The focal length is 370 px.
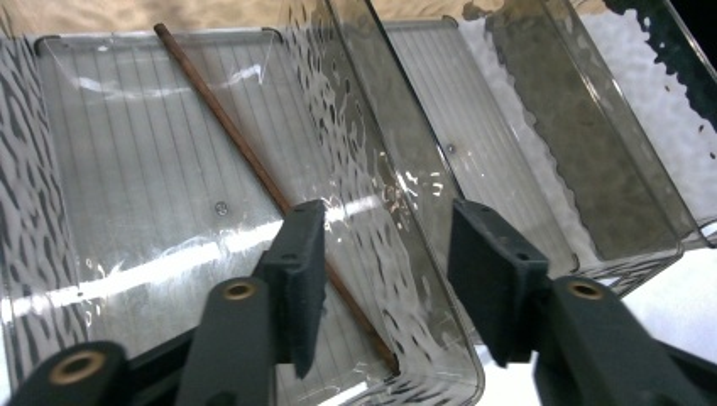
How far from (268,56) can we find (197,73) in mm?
54

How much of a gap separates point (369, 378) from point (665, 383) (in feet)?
0.619

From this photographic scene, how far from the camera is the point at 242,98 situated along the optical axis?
0.244m

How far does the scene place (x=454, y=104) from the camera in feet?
1.022

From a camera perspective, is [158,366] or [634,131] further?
[634,131]

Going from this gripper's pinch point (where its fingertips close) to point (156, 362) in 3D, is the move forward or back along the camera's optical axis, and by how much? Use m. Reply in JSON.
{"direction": "back", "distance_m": 0.052}

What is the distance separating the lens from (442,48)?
1.083 feet

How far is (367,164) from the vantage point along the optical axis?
0.202 m

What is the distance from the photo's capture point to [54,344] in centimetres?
13.8

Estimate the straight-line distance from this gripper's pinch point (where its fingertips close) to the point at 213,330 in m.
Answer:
0.065

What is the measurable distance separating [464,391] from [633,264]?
0.557 feet

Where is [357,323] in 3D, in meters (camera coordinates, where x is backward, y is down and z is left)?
(-0.223, 0.073, 0.000)

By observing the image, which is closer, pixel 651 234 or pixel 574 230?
pixel 651 234

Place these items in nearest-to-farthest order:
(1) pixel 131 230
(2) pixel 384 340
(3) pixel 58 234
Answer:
(3) pixel 58 234 → (1) pixel 131 230 → (2) pixel 384 340

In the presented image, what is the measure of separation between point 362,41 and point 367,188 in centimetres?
9.3

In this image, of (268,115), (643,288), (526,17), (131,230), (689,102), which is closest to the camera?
(131,230)

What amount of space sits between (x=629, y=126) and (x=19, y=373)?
1.112 feet

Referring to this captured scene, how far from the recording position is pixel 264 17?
0.846 ft

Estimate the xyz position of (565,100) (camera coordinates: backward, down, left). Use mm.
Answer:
(-279, -79, -159)

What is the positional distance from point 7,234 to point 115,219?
0.074 m

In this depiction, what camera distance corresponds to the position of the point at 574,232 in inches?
11.89

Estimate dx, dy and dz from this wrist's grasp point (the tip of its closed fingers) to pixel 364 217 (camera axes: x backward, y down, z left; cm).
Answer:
(-10.7, 0.1, 0.6)

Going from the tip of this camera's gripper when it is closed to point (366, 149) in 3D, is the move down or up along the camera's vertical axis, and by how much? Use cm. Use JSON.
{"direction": "up", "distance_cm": 3.7}

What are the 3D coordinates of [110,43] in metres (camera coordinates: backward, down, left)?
(-0.225, -0.100, 0.153)

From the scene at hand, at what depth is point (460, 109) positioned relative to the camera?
0.312 meters

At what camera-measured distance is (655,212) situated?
24.3cm

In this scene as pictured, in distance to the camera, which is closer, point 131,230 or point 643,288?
point 131,230
